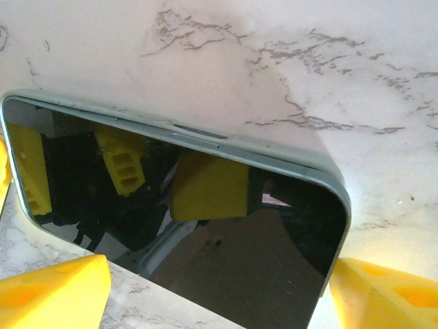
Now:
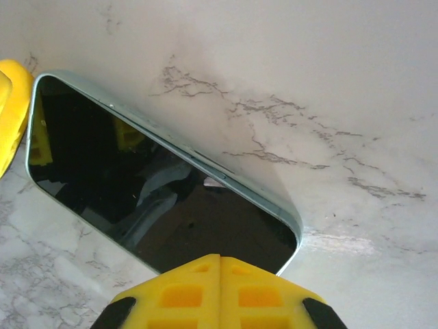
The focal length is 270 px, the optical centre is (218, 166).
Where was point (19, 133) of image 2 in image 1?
moved
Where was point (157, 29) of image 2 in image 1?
out of view
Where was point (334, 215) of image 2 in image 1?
[412, 198]
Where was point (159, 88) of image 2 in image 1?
[154, 43]
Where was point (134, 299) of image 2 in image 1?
on the gripper
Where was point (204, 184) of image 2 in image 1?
moved
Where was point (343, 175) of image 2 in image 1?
[427, 140]
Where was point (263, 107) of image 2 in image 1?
[299, 51]
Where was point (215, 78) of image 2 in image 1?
[227, 17]
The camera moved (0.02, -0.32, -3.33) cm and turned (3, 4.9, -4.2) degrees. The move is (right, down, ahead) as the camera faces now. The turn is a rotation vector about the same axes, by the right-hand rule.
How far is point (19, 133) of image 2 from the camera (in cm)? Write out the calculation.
Match in image 1: it moved, so can't triangulate
Depth ≈ 13.9 cm
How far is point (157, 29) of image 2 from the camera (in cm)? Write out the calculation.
Match in image 1: out of view, so can't triangulate
Depth ≈ 12.3 cm
